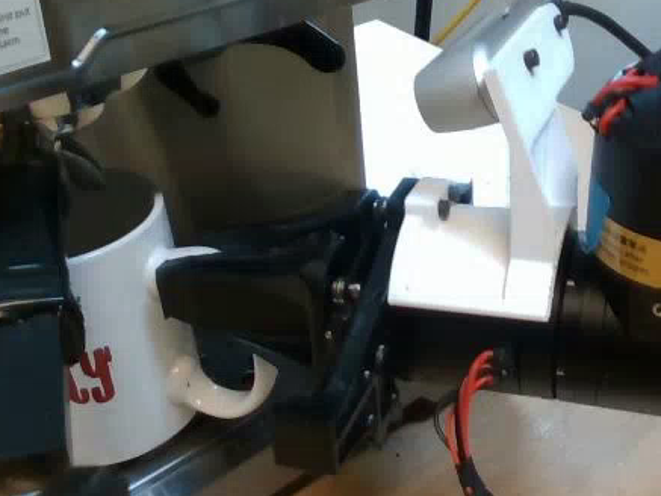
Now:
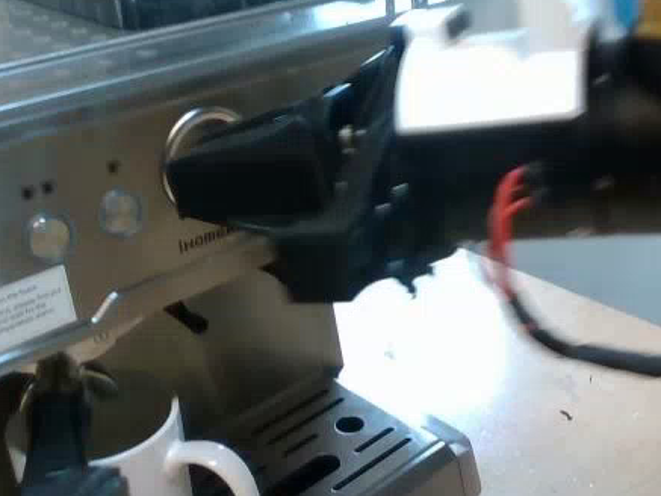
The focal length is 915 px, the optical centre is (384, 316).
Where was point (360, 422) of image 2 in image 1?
hidden
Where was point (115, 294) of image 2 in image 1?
[104, 31]
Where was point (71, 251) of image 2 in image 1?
out of view
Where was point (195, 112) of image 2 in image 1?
out of view
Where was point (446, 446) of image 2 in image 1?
hidden
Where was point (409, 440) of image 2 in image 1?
hidden
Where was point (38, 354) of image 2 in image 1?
out of view
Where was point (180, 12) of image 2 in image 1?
out of view
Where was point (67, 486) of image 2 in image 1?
on the gripper
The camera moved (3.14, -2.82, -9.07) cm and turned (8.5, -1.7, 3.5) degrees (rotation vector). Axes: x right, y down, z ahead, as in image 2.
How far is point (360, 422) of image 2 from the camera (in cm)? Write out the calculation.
Same point in image 1: hidden, so can't triangulate
Depth by eye ~ 59.6 cm
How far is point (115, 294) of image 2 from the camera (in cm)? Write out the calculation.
Same point in image 1: (104, 31)
Lens distortion: small
Corrected for the turn = (104, 31) rotated by (-8.5, 1.7, -3.5) degrees = (130, 192)
Parallax in y = 192 - 294 = -102 px
Pixels from centre = 192 - 316 = -124 px
Depth = (focal length * move down - pixels from centre * move ahead) / parallax = (915 * (-2.82) - (-124) * (-9.07)) / (-102) = (-2580.3 - 1124.68) / (-102) = -3704.98 / (-102) = 36.3 cm
